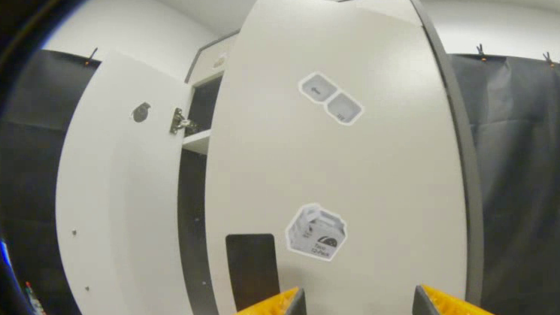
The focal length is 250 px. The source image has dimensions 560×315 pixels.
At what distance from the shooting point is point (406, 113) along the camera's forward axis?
23.1 cm

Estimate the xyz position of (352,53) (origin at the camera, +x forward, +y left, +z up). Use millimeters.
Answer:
(259, -75, 145)

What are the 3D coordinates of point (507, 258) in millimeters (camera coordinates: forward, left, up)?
(457, -725, -357)

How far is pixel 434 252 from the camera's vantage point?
0.600 feet

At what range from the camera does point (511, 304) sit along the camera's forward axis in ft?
1.246

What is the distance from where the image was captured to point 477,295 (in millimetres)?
149

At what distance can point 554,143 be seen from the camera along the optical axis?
0.427 metres

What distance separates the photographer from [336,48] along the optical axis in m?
0.261

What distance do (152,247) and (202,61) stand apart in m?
0.462

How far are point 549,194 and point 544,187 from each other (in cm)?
3.5

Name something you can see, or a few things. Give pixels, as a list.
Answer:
- handle [252, 269]

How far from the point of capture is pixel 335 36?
0.268 m

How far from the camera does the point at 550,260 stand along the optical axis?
0.338m

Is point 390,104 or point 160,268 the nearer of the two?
point 390,104

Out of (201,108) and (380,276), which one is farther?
(201,108)

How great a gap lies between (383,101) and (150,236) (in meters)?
0.435

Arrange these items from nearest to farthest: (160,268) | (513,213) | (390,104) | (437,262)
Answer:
(437,262) < (390,104) < (160,268) < (513,213)

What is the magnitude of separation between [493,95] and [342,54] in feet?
2.558
